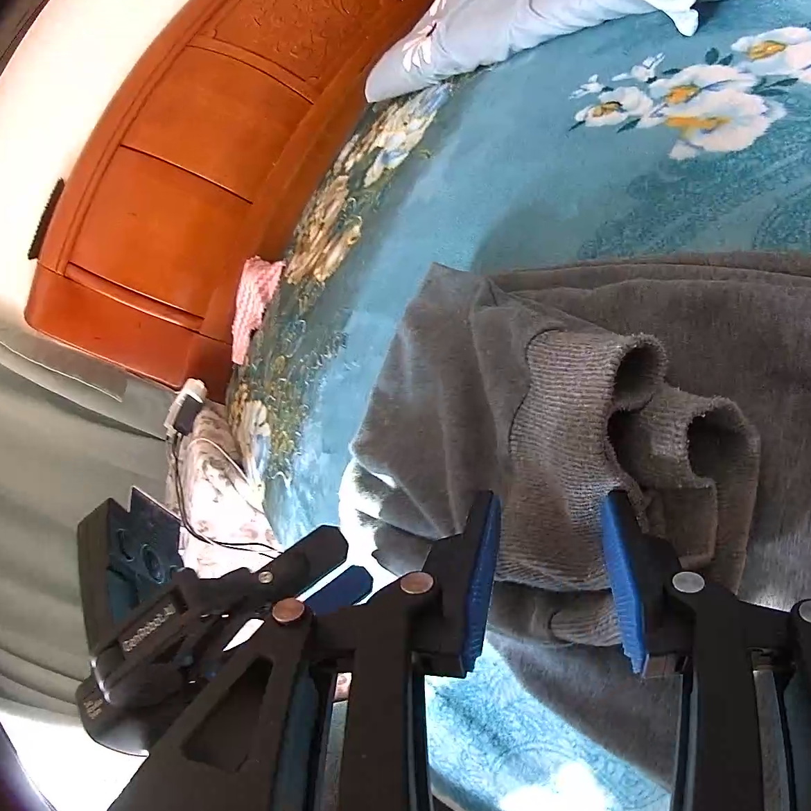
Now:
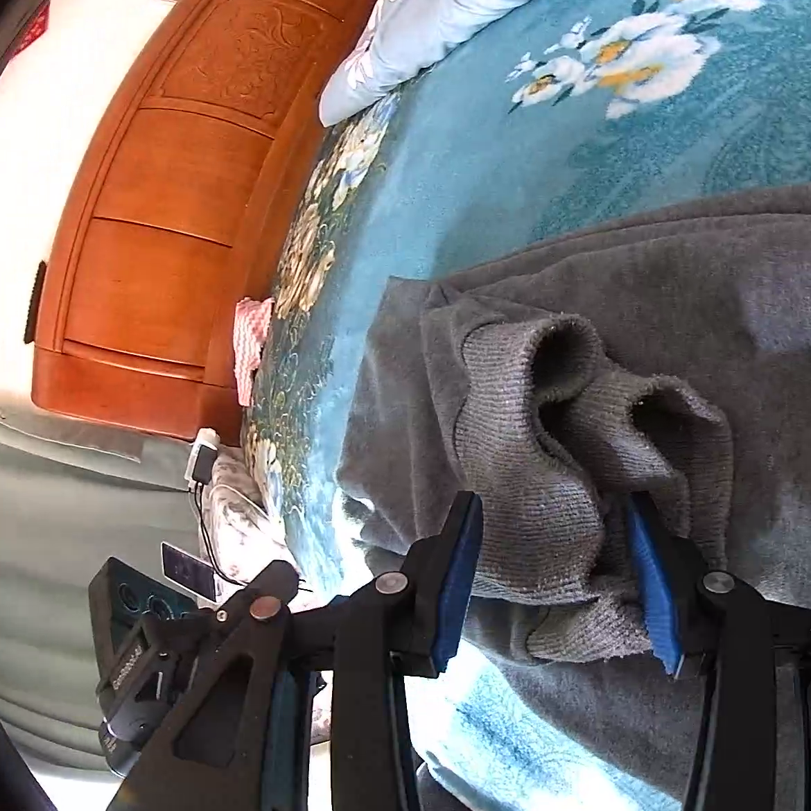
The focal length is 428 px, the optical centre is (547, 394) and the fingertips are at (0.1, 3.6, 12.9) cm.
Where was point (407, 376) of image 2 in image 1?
[444, 362]
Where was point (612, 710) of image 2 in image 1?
[616, 695]
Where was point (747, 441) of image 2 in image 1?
[769, 462]
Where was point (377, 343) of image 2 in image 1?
[414, 325]
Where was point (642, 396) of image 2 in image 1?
[700, 413]
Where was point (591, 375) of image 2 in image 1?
[655, 390]
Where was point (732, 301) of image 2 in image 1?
[773, 346]
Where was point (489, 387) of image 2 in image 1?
[559, 390]
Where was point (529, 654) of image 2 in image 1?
[550, 633]
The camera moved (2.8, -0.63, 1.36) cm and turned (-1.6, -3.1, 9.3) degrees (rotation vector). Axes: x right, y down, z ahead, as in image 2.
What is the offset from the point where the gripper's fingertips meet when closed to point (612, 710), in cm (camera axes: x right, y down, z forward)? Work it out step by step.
In image 1: (616, 695)
Lens distortion: too large to triangulate
Estimated depth ≈ 11.6 cm
Right of the camera ≈ 2.2 cm
Down from the camera ≈ 10.8 cm
From the fingertips = (right, down, depth) - fingertips = (2.2, 10.8, 11.6) - (0.1, 3.6, 12.9) = (2.1, 7.2, -1.3) cm
Between the fingers? no
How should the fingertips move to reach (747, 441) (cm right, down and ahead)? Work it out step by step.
In image 1: (769, 462)
Lens distortion: too large to triangulate
Estimated depth ≈ 11.1 cm
Right of the camera ≈ 5.7 cm
Down from the camera ≈ 1.3 cm
From the fingertips = (right, down, depth) - fingertips = (5.7, 1.3, 11.1) - (0.1, 3.6, 12.9) = (5.6, -2.3, -1.8) cm
Between the fingers? no
